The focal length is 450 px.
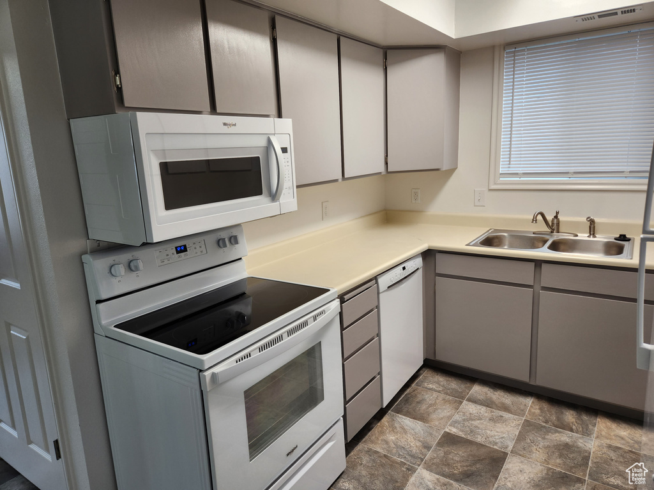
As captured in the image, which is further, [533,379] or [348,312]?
[533,379]

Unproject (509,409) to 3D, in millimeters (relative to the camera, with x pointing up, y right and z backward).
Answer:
(-907, 1005, -2471)

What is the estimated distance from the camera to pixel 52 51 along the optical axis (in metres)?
1.43

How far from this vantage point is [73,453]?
1.67 metres

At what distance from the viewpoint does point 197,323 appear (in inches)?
61.1

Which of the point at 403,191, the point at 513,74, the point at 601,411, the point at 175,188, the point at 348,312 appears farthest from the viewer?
the point at 403,191

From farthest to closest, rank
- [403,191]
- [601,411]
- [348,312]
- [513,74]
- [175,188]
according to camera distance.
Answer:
[403,191] > [513,74] > [601,411] > [348,312] > [175,188]

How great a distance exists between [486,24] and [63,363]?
8.82 feet

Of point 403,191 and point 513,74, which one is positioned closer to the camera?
point 513,74

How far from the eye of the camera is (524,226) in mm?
2965

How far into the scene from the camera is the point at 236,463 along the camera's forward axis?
55.1 inches

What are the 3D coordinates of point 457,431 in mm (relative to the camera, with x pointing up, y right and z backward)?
(-959, 671, -2301)

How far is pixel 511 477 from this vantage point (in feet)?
6.49

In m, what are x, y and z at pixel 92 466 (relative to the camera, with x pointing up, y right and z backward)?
(-0.81, -0.86, -1.65)

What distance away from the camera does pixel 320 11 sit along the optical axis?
202 cm

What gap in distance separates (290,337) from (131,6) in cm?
116

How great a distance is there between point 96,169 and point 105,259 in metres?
0.30

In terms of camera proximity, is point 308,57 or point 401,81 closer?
point 308,57

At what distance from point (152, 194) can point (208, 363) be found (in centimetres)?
52

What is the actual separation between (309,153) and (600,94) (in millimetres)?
1844

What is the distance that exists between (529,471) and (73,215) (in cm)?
214

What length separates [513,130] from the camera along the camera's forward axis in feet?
9.75

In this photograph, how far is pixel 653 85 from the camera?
2.52 metres
